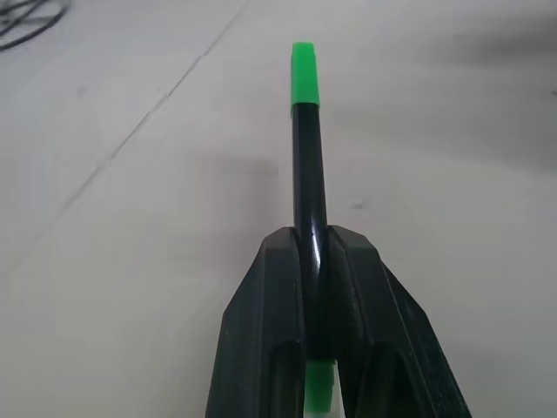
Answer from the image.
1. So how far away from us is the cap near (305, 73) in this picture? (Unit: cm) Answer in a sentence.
The camera sees the cap near (305, 73) at a depth of 12.0 centimetres.
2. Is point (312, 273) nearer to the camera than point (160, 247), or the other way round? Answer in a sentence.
When point (160, 247) and point (312, 273) are compared by distance to the camera, the closer is point (312, 273).
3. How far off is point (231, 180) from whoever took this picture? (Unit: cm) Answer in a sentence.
Measured from the camera, point (231, 180) is 18.2 centimetres away.
